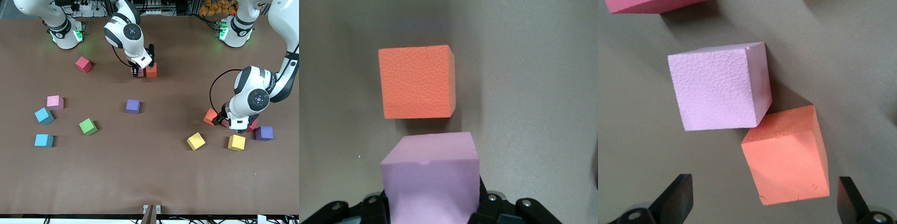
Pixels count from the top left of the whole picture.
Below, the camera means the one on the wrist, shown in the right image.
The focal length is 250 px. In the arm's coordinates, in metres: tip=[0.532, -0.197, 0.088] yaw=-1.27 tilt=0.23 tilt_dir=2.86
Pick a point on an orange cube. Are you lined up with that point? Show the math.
Orange cube: at (788, 154)
Spot straight below the gripper: (773, 161)
Error right in the image ~ 0.012 m
Error up in the image ~ 0.007 m
Image right, in the arm's axes = (cos(yaw), sin(yaw)) = (cos(-1.27), sin(-1.27)) = (0.296, -0.955)
Image up, in the arm's axes = (-sin(yaw), cos(yaw)) = (0.955, 0.296)
Move = error right * image right + error up * image up = 0.012 * (0.296, -0.955) + 0.007 * (0.955, 0.296) = (0.010, -0.009) m
Target = tip + move = (0.532, -0.197) + (0.010, -0.009) = (0.542, -0.206) m
Length of the move = sqrt(0.010**2 + (-0.009)**2) = 0.013 m
Lined up (within 0.02 m)? 0.013 < 0.02, so yes
